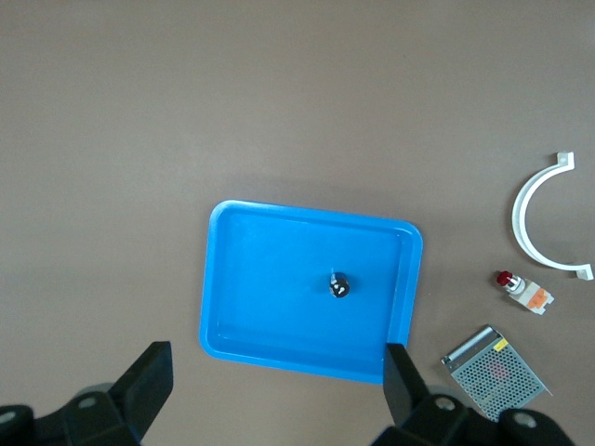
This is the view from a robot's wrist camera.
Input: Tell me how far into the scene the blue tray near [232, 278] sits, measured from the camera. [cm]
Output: 60.8 cm.
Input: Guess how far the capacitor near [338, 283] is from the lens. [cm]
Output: 54.5 cm.
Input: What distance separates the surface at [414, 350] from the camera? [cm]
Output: 59.7 cm.
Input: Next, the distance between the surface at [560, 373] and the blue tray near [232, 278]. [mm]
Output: 559 mm.
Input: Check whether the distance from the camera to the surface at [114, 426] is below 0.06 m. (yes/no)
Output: No.
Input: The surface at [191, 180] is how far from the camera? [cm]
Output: 60.0 cm.
